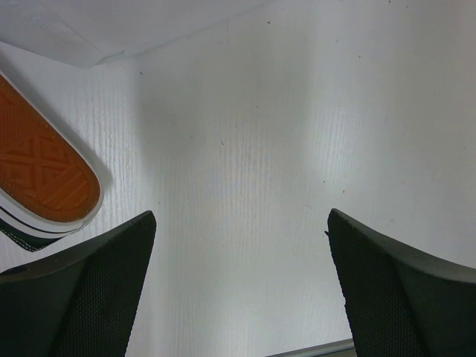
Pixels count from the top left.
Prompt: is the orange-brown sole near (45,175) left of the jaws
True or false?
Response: true

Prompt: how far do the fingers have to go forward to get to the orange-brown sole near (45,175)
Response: Roughly 4.5 cm ahead of the tips.

